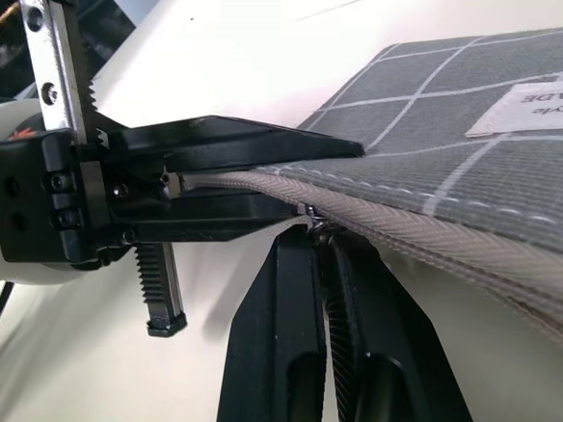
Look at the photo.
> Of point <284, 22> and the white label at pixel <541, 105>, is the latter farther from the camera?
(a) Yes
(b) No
(b) No
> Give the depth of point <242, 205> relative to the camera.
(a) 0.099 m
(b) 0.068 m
(a) 0.099 m
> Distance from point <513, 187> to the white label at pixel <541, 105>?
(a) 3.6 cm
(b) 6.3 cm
(a) 3.6 cm
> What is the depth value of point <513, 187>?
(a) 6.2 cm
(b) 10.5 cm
(a) 6.2 cm
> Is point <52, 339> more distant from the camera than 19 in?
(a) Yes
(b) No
(b) No
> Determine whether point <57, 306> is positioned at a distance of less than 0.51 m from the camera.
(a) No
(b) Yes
(b) Yes
